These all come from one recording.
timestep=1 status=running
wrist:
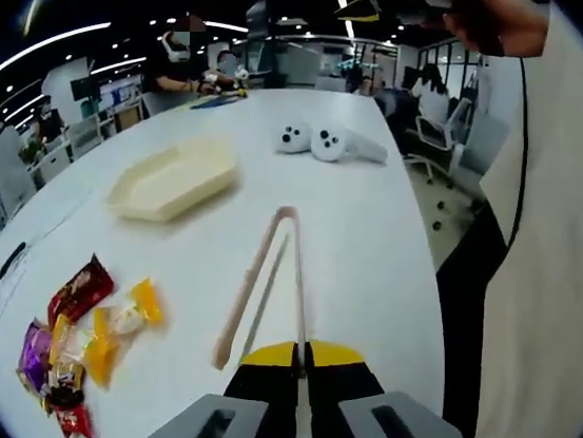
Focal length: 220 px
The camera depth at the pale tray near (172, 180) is 32 cm.
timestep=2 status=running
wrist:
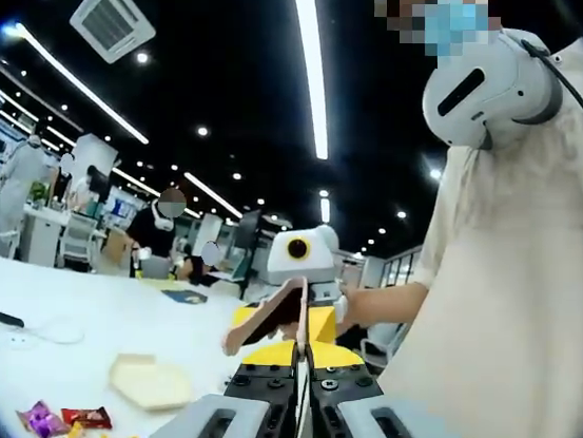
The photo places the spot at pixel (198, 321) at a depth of 92 cm.
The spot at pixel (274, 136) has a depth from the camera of 325 cm.
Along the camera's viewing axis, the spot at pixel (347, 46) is 153 cm out.
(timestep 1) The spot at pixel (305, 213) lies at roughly 25 cm from the camera.
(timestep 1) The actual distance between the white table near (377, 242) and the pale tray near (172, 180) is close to 31 cm.
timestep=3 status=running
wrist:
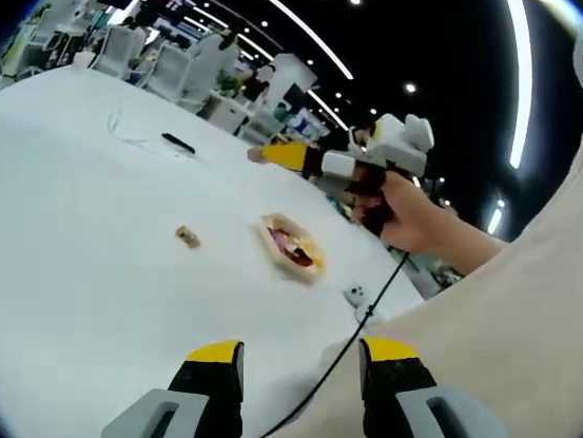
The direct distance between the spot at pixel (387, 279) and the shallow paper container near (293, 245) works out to 74 cm.
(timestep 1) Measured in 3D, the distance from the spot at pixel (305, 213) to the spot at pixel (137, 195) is 26 cm.
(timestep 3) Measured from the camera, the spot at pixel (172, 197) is 39 cm away.
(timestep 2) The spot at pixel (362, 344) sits 195 cm from the camera.
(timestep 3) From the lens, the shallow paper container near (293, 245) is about 54 cm away.
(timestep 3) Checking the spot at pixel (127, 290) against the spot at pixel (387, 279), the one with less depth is the spot at pixel (127, 290).
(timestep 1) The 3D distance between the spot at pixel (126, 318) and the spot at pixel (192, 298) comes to 6 cm.
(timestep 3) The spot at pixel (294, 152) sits 23 cm from the camera.
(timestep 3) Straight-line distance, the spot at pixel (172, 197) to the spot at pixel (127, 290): 23 cm.
